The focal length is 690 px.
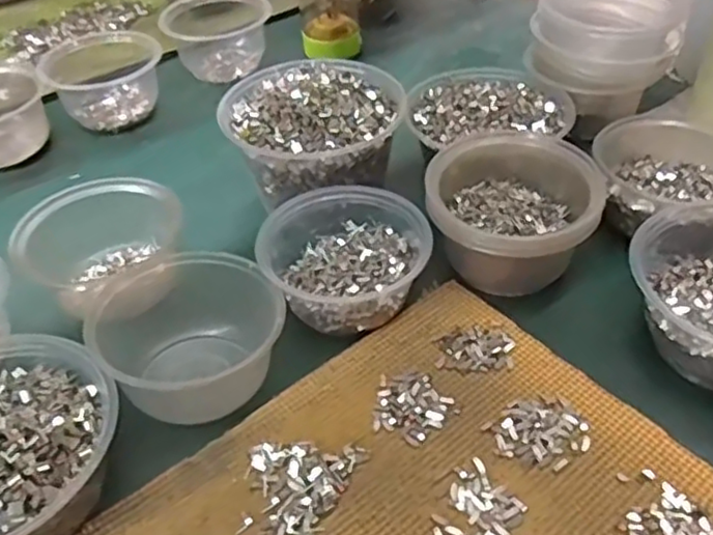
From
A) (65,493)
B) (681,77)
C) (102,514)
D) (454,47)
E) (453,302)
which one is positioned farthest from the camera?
(454,47)

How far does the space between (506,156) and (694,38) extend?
294 mm

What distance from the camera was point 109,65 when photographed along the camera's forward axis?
751 millimetres

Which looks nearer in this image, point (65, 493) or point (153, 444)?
point (65, 493)

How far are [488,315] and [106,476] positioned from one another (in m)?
0.26

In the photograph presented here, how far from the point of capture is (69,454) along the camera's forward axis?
349mm

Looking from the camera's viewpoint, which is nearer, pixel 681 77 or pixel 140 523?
pixel 140 523

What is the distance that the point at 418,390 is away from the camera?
41.6 cm

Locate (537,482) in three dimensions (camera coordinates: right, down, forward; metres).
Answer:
(0.098, 0.116, 0.374)

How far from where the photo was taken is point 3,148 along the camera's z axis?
0.64 m

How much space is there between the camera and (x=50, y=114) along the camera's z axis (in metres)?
0.68

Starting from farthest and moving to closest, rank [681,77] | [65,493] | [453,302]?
[681,77] → [453,302] → [65,493]

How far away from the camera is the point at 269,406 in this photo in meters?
0.42

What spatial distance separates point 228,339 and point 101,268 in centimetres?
12.8

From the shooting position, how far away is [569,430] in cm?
39.3

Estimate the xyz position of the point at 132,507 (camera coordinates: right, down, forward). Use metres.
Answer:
(-0.123, 0.132, 0.380)

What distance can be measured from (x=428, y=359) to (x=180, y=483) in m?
0.17

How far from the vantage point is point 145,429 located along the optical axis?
0.41 m

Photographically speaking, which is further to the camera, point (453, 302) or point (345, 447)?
point (453, 302)

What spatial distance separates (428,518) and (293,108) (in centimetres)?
31.5

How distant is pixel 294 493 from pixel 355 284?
5.43 inches

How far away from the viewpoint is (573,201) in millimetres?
486

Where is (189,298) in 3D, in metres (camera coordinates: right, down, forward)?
(-0.115, 0.021, 0.475)
